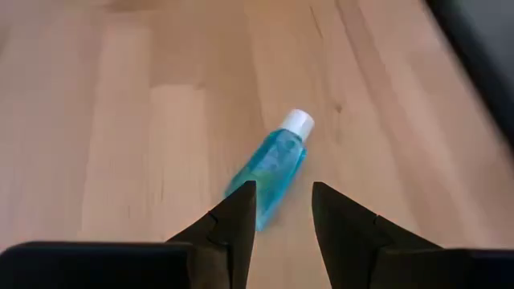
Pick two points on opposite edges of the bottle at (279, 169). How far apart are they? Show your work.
Real size ≈ 3.6 cm
Edge pixels: (255, 150), (293, 181)
Size in pixels = sqrt((293 - 255)^2 + (181 - 150)^2) = 49 px
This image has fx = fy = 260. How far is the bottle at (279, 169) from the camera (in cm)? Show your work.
Depth = focal length * real size / size in pixels = 260 * 3.6 / 49 = 19.1 cm
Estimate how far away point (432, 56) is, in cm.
26.0
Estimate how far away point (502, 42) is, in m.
0.27
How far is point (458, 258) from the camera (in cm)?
3.7
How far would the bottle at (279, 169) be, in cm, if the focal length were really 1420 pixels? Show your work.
Depth = focal length * real size / size in pixels = 1420 * 3.6 / 49 = 104.3 cm
